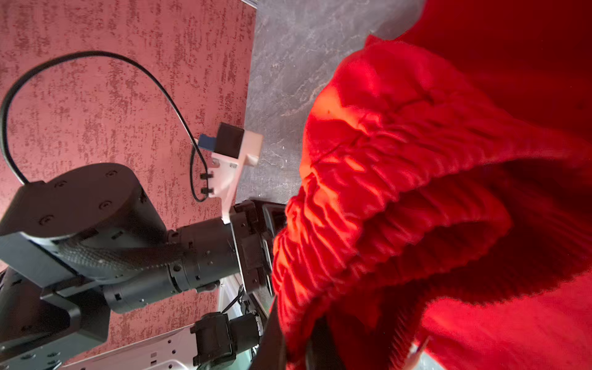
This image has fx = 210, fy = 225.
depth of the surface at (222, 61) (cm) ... 61.7
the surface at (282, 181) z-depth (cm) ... 43.4
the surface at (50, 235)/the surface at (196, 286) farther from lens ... surface at (196, 286)
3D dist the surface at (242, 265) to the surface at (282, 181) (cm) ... 26.4
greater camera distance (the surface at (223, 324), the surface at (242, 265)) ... surface at (223, 324)
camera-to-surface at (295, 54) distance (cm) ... 41.1
